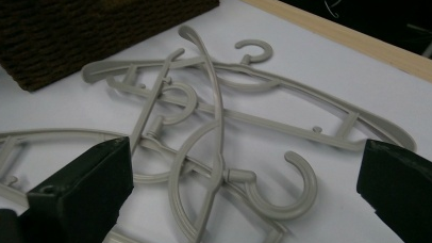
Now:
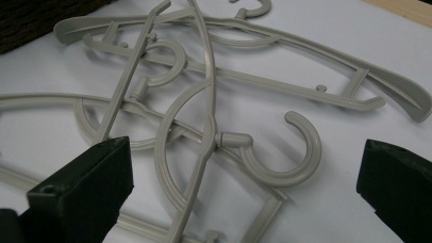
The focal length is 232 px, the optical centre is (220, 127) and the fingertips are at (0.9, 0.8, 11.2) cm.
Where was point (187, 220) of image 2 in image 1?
out of view
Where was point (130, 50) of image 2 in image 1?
[147, 91]
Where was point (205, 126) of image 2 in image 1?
[214, 162]
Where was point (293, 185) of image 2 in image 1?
[292, 219]
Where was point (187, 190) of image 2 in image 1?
[198, 221]
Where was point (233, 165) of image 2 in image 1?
[239, 199]
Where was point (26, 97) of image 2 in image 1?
[53, 132]
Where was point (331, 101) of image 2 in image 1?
[326, 142]
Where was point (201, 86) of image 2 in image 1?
[211, 126]
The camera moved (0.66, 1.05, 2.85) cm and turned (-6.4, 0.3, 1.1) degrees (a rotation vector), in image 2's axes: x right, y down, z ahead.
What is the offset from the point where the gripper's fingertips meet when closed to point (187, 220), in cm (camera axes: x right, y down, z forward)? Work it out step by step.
Same point in image 1: out of view, so can't triangulate
Estimated depth ≈ 17.2 cm
Right of the camera = (x - centre x) * depth / focal length = (187 - 220) * 17.2 / 232 = -2.4 cm
Down from the camera = (y - centre y) * depth / focal length = (220 - 127) * 17.2 / 232 = 6.9 cm
From the fingertips = (right, down, depth) - fingertips = (-2.4, 6.9, 17.2) - (0.9, 0.8, 11.2) = (-3.3, 6.1, 6.0) cm
Between the fingers? no
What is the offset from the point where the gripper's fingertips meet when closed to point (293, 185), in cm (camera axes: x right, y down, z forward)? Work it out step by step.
Same point in image 1: (292, 219)
Lens distortion: small
Corrected for the turn = (292, 219) rotated by (6.4, -0.3, -1.1) degrees = (290, 189)
Parallax in y = 189 - 185 = 4 px, too small to triangulate
Estimated depth ≈ 18.2 cm
Right of the camera = (x - centre x) * depth / focal length = (293 - 220) * 18.2 / 232 = 5.7 cm
Down from the camera = (y - centre y) * depth / focal length = (185 - 127) * 18.2 / 232 = 4.5 cm
From the fingertips = (right, down, depth) - fingertips = (5.7, 4.5, 18.2) - (0.9, 0.8, 11.2) = (4.8, 3.7, 7.0) cm
Between the fingers? no
